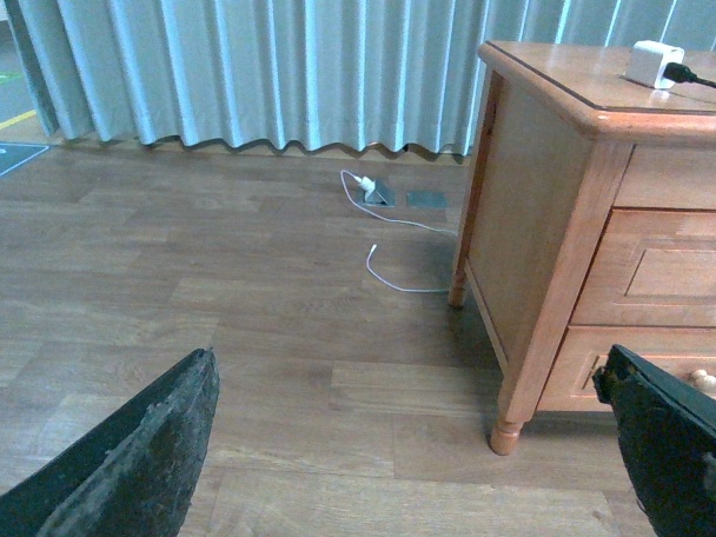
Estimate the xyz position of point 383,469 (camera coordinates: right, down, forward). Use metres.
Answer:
(0.037, 0.293, 0.680)

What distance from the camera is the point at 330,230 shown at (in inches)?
50.63

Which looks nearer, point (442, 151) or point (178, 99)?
point (178, 99)

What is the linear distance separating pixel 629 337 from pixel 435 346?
401 mm

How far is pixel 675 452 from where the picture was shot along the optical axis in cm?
7.8

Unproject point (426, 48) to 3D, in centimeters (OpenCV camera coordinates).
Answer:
(23.7, -75.5, 161.9)

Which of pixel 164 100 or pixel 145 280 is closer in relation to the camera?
pixel 145 280

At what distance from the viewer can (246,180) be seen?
1551 millimetres

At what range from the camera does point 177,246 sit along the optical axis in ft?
3.887

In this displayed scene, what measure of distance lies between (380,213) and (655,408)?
51.50 inches

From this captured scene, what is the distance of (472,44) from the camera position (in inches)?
62.21

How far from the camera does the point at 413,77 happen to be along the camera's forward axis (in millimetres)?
1665

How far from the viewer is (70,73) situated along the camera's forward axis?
164.4cm

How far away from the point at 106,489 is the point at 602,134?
0.444 metres

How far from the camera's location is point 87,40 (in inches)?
61.56

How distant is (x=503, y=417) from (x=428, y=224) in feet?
2.474

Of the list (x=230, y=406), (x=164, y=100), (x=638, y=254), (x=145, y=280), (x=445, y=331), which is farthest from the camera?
(x=164, y=100)

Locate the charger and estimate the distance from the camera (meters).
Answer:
(655, 64), 0.472 meters
